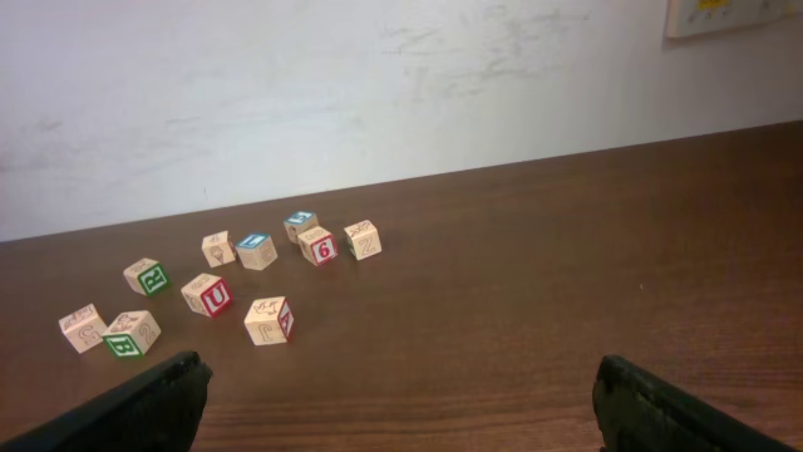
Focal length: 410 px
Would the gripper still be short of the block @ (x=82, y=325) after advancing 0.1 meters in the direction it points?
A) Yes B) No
A
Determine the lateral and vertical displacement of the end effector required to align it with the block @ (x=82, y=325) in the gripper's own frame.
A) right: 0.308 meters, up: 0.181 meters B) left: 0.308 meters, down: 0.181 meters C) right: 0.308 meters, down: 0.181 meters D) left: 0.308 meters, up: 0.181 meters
B
